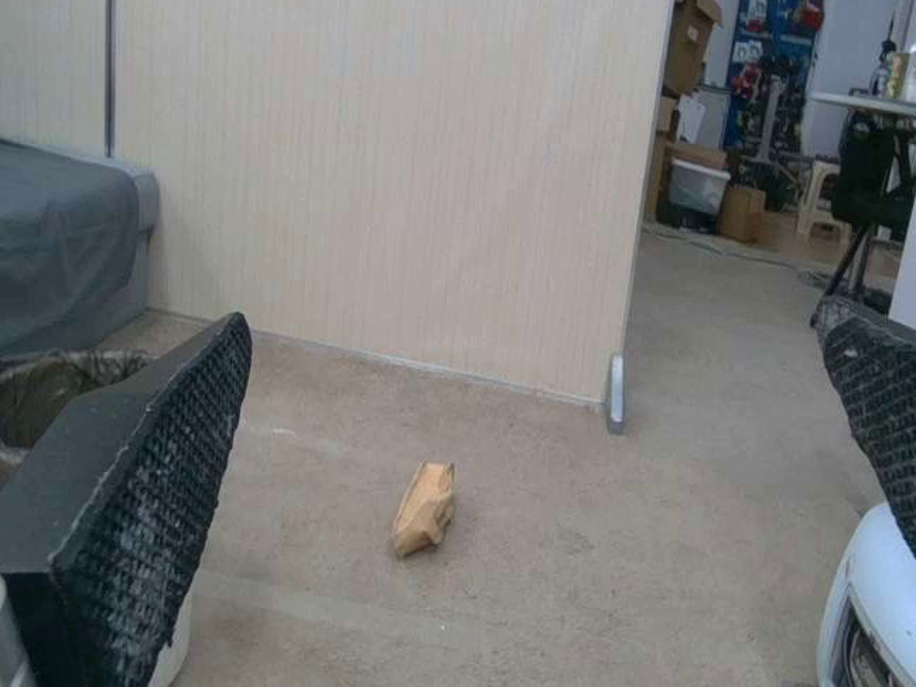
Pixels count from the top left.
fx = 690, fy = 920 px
Longest side of the tan paper — how long? Answer in a sentence. Answer "missing" if you can't see it.
Answer:
It's 16.4cm long.
Locate any bin and estimate the distance from the camera (cm). Answer "missing" if you can't see it.
Answer:
x=23, y=412, 78.3cm
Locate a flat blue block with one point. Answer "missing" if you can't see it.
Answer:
missing
